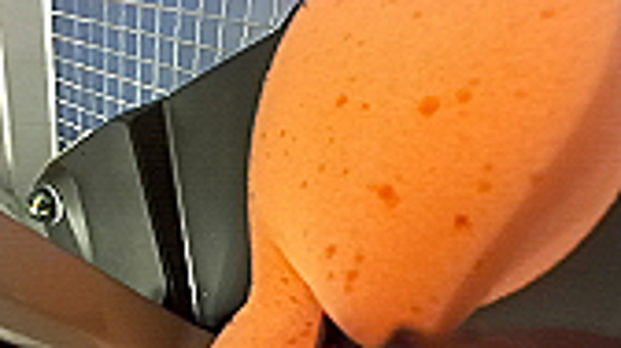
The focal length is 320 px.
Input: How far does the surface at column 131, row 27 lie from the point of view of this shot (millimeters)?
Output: The surface at column 131, row 27 sits 671 mm from the camera.
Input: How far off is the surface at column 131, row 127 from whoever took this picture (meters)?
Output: The surface at column 131, row 127 has a depth from the camera of 0.346 m.
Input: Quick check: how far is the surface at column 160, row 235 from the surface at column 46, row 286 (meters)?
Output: The surface at column 160, row 235 and the surface at column 46, row 286 sit about 0.234 m from each other.
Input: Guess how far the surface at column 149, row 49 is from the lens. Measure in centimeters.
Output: Seen from the camera, the surface at column 149, row 49 lies at a depth of 66.6 cm.
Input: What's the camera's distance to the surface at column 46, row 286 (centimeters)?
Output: Measured from the camera, the surface at column 46, row 286 is 11.9 cm away.
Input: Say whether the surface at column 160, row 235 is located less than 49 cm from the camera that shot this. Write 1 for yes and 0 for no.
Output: 1
